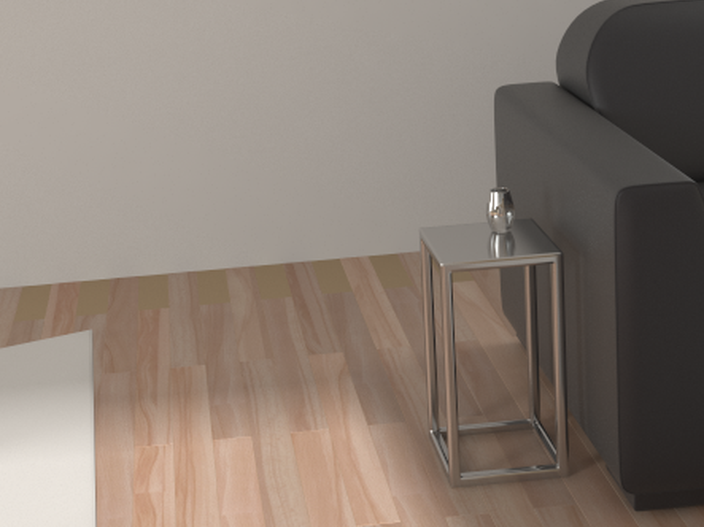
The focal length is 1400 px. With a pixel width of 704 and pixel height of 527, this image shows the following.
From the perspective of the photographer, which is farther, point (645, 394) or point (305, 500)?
point (305, 500)

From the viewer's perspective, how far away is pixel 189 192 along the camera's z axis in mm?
4088

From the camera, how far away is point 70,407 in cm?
165

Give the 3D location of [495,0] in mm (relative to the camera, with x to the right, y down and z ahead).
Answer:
(416, -760, 4029)

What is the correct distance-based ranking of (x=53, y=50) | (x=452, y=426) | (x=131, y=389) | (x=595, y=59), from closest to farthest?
(x=452, y=426)
(x=595, y=59)
(x=131, y=389)
(x=53, y=50)

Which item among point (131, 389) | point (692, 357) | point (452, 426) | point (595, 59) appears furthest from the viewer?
point (131, 389)

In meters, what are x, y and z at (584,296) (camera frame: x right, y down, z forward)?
(0.45, 0.06, 2.80)

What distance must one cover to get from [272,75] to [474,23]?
606mm

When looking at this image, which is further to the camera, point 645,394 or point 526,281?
point 526,281

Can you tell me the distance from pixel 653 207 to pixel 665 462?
0.49m

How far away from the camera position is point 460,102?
4.11 meters

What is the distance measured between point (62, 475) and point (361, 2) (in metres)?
2.68

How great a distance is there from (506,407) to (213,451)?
66 centimetres

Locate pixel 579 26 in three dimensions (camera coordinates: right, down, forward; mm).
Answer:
(534, -558, 3290)

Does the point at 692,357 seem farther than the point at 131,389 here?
No

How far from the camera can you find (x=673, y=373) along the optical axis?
265cm

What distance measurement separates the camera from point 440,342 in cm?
359

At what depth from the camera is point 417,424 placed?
10.4ft

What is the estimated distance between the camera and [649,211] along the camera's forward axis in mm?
2543

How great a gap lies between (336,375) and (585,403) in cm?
73

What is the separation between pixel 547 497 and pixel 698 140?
863 millimetres

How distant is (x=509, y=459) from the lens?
3.00 metres

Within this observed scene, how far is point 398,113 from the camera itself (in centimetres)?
410
